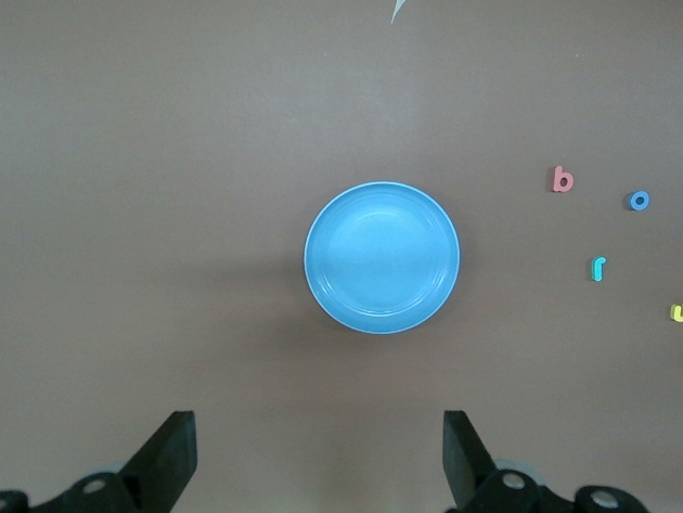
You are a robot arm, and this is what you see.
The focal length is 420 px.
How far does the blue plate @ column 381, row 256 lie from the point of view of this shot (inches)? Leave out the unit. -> 21.6
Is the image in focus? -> Yes, the image looks sharp, with soft, even lighting.
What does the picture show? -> A round blue plate and a few small colourful letters lie on a plain grey-brown surface, with two dark gripper fingers at the bottom edge.
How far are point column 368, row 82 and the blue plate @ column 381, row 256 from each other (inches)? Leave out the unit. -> 8.5
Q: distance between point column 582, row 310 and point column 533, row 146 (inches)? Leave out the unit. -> 9.3
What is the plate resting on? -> The plate is resting on a plain grey-brown surface.
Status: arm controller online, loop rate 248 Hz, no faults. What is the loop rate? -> 248 Hz
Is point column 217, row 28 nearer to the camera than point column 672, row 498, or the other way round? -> point column 217, row 28
